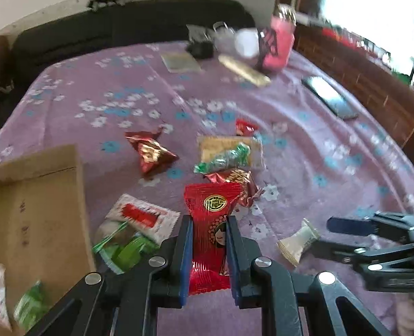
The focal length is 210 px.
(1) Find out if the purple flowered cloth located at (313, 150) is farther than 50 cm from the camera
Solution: No
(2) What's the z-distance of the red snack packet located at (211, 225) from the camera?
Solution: 11.6 cm
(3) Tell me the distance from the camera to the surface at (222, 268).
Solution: 10.6 cm
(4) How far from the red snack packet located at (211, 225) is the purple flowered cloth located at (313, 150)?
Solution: 26.6 cm
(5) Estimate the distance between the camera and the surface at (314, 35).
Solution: 97.9 cm
